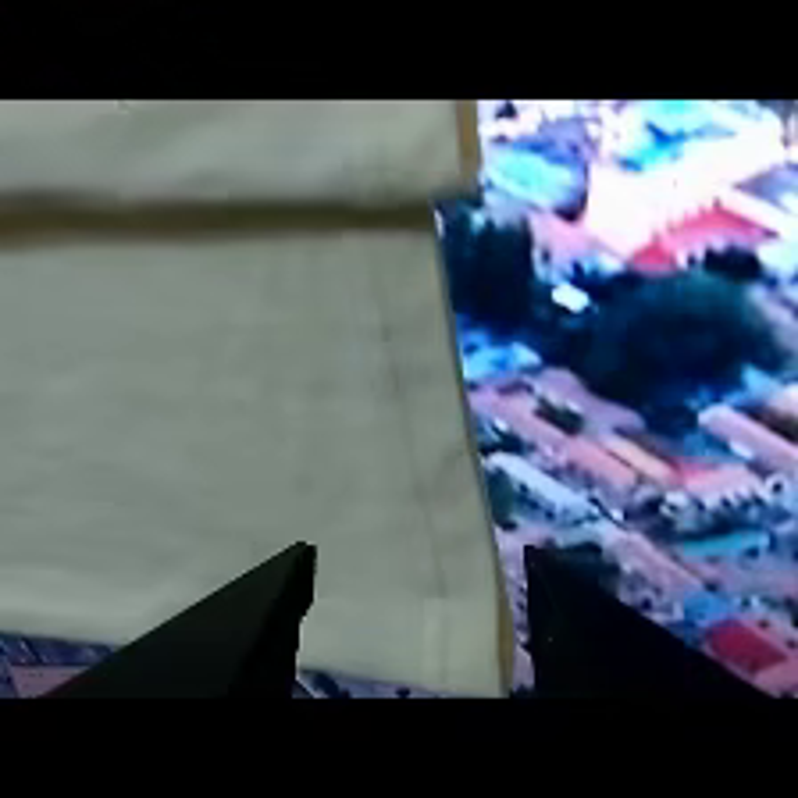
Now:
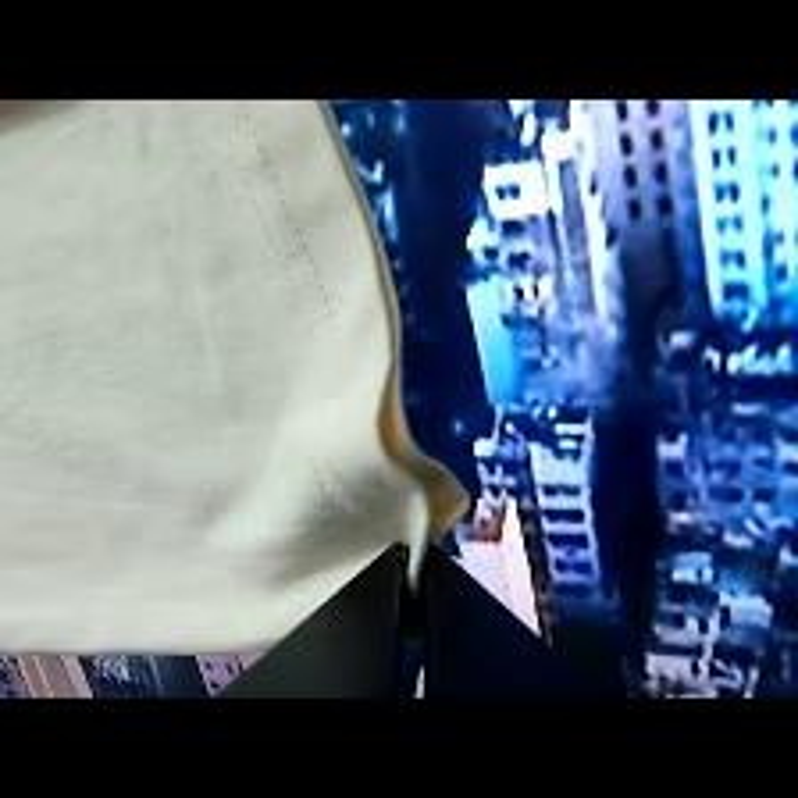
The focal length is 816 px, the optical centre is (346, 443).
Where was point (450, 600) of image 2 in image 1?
on the gripper
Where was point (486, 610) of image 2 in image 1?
on the gripper
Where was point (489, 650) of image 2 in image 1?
on the gripper
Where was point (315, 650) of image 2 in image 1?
on the gripper
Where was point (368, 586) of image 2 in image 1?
on the gripper
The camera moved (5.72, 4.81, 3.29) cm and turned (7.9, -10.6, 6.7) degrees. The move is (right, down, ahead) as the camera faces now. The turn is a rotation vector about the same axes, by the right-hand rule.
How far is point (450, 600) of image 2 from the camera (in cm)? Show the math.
Same point in image 1: it moves with the camera, so can't triangulate
Depth ≈ 13.5 cm
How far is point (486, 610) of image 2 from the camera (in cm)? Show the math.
Same point in image 1: it moves with the camera, so can't triangulate
Depth ≈ 12.9 cm
